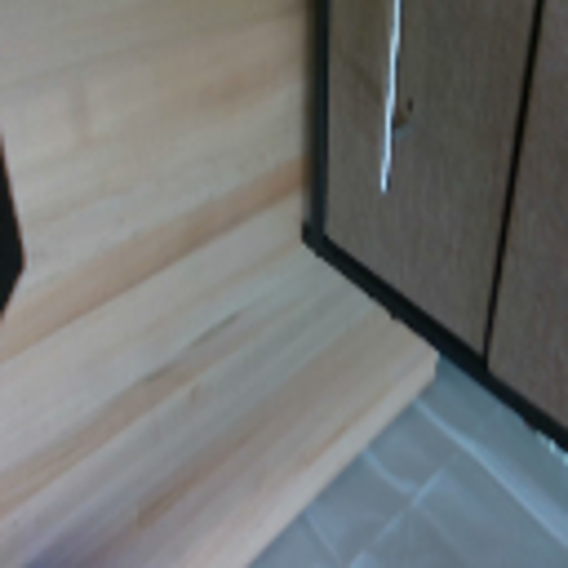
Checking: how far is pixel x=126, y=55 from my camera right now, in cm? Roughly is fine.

44

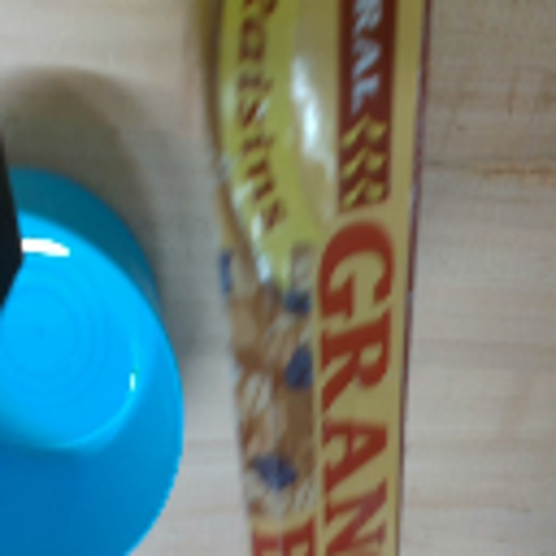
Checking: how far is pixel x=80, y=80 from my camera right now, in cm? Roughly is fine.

18

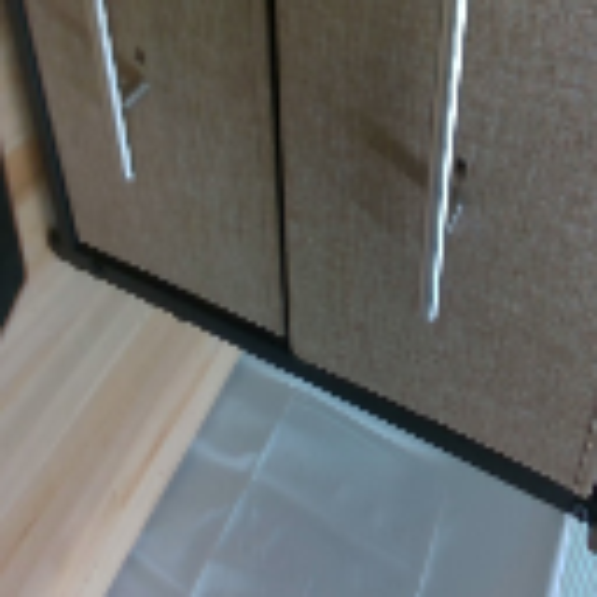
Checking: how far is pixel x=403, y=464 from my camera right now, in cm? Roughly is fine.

81

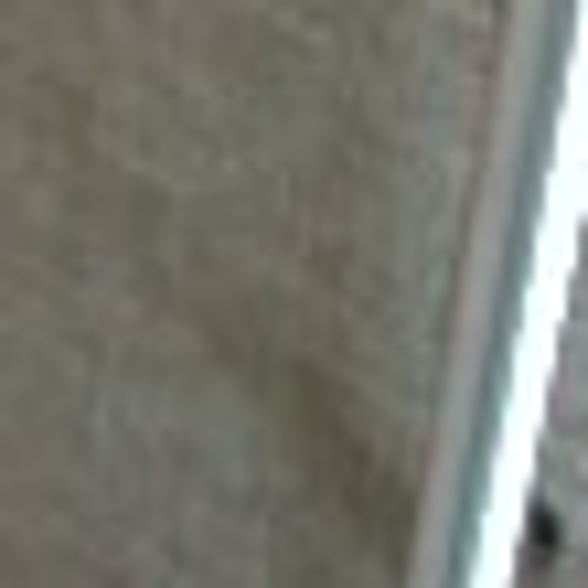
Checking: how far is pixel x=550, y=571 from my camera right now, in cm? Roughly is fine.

17

